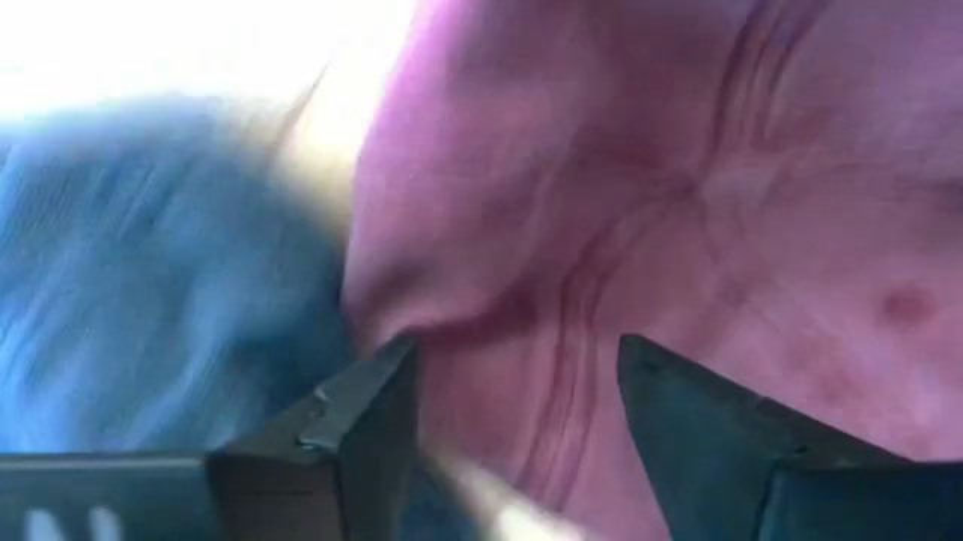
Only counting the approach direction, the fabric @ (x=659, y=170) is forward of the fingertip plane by 34 mm.
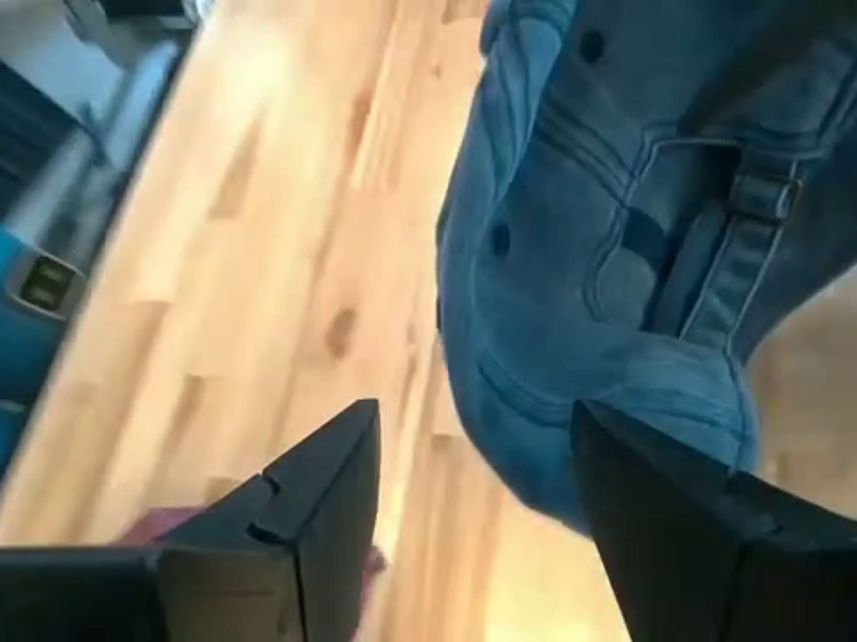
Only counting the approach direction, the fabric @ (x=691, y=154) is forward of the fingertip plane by 90 mm.
